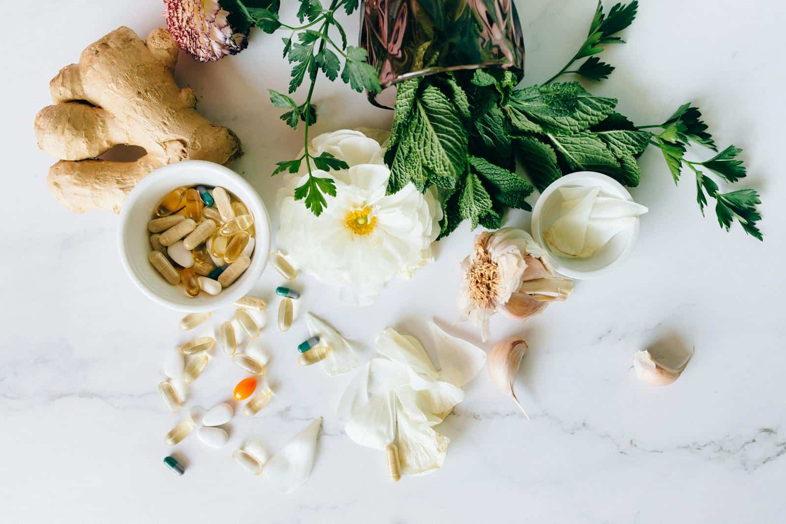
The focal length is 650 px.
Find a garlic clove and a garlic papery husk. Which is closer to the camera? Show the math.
Garlic clove: at (507, 366), depth ~ 40.4 cm
Garlic papery husk: at (508, 279), depth ~ 36.6 cm
Compare the depths: 36.6 < 40.4
Answer: garlic papery husk
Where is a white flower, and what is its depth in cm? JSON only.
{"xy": [357, 221], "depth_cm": 38.0}
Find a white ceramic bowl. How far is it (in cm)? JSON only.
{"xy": [141, 235], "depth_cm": 37.6}
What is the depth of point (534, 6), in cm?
40.4
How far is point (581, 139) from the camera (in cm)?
37.0
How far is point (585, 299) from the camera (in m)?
0.42
